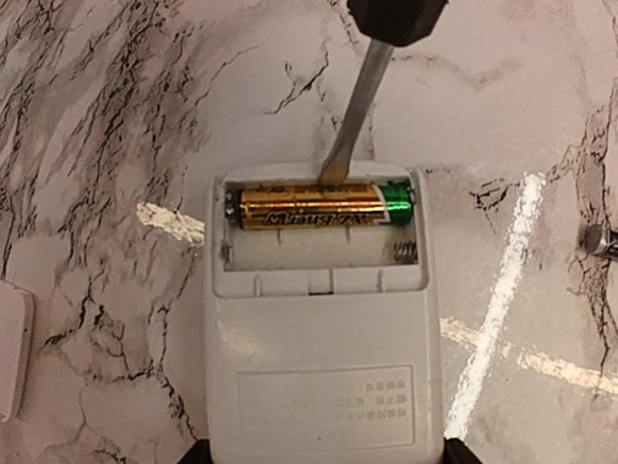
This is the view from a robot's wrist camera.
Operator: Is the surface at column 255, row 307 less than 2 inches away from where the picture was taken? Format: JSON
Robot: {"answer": false}
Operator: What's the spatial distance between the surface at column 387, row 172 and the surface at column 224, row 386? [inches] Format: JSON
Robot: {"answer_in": 2.5}
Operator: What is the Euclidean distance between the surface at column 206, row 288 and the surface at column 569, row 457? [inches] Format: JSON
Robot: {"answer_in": 5.1}
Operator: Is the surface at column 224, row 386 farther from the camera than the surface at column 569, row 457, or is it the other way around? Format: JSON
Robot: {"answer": "surface at column 569, row 457"}
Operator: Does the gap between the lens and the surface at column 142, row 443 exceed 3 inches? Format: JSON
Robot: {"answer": true}
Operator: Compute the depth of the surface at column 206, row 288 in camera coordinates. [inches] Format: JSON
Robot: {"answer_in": 3.6}
